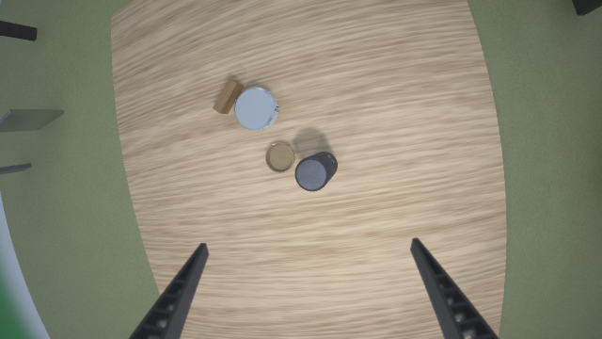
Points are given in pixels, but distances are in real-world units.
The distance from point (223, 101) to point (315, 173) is 258 millimetres.
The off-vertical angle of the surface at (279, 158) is 90°.
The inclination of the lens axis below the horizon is 75°.
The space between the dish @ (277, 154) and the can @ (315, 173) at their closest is 31 millimetres.
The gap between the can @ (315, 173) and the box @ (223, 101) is 202 millimetres.
